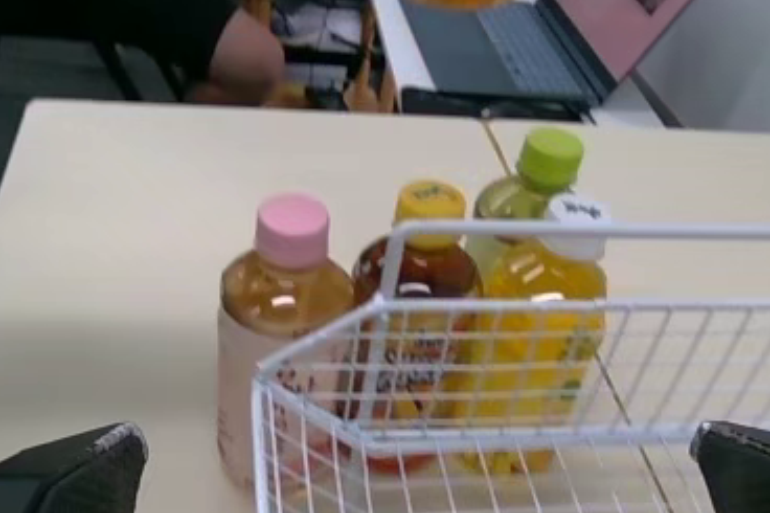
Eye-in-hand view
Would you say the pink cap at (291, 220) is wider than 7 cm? nope
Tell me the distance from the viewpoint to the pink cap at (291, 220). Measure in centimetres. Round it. It's roughly 34 cm from the lens.
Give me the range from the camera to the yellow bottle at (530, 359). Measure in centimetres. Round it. 34 cm or so.
